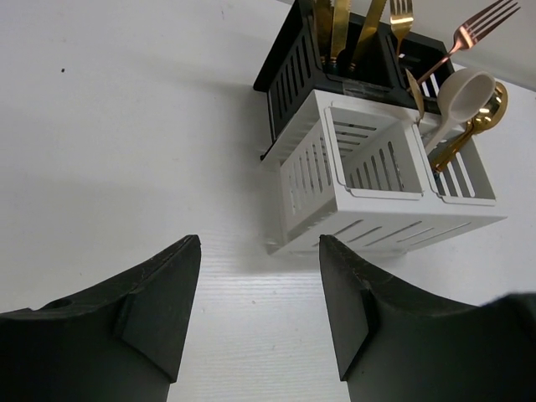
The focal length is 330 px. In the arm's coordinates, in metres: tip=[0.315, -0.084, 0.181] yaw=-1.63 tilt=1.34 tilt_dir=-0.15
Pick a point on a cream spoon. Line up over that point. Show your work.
Cream spoon: at (462, 91)
Going straight down, the gripper lands at: (194, 299)
Error right in the image: about 0.192 m
Error up in the image: about 0.164 m
Image right, in the arm's axes = (cos(yaw), sin(yaw)) = (cos(-1.63), sin(-1.63)) = (-0.059, -0.998)
Image up, in the arm's axes = (-sin(yaw), cos(yaw)) = (0.998, -0.059)
Move = error right * image right + error up * image up = 0.192 * (-0.059, -0.998) + 0.164 * (0.998, -0.059) = (0.152, -0.201) m
New position = tip + move = (0.315, -0.084) + (0.152, -0.201) = (0.467, -0.285) m
Distance to move = sqrt(0.152^2 + (-0.201)^2) = 0.252 m
Lined up before the move (within 0.02 m)? 0.252 >= 0.02, so no
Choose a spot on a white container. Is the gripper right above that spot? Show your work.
White container: at (368, 202)
Going straight down, the gripper lands at: (194, 299)
Error right in the image: about 0.101 m
Error up in the image: about 0.055 m
Image right, in the arm's axes = (cos(yaw), sin(yaw)) = (cos(-1.63), sin(-1.63)) = (-0.059, -0.998)
Image up, in the arm's axes = (-sin(yaw), cos(yaw)) = (0.998, -0.059)
Move = error right * image right + error up * image up = 0.101 * (-0.059, -0.998) + 0.055 * (0.998, -0.059) = (0.049, -0.104) m
New position = tip + move = (0.315, -0.084) + (0.049, -0.104) = (0.364, -0.188) m
Distance to move = sqrt(0.049^2 + (-0.104)^2) = 0.115 m
Lined up (within 0.02 m)? 0.115 >= 0.02, so no
